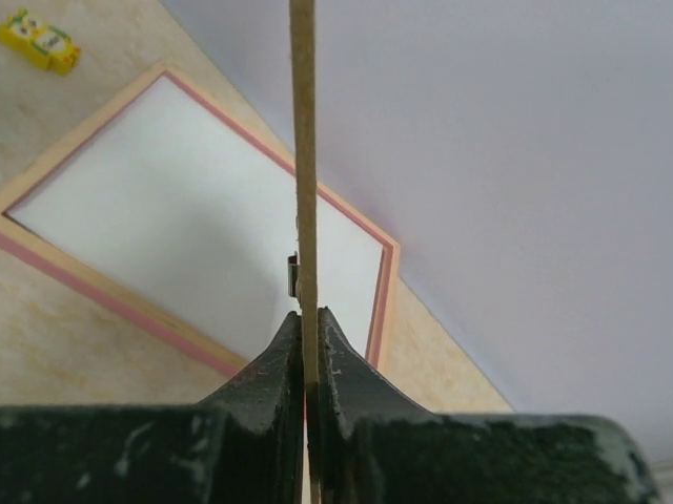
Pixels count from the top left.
Which is closer: the surface at (33, 246), the surface at (614, 224)? Reply in plain English. Answer: It looks like the surface at (33, 246) is nearer.
Guess how far the surface at (658, 29) is from the lens. (in centimeters) Roughly is fine. Reply in plain English. Answer: I'd say 48 cm.
Tell me the distance between the camera and the surface at (608, 311). (in centimeters) Roughly is fine. Reply in plain English. Answer: That's 64 cm.
How far is the surface at (66, 252) from where the picture was taken? (in centimeters) Roughly is fine. Reply in plain English. Answer: It's 40 cm away.
Depth to the surface at (630, 166), please. (in centimeters) Roughly is fine. Reply in plain English. Answer: That's 55 cm.
What depth does the camera see the surface at (63, 310) at? (in centimeters) Roughly is fine. Reply in plain English. Answer: 37 cm or so.
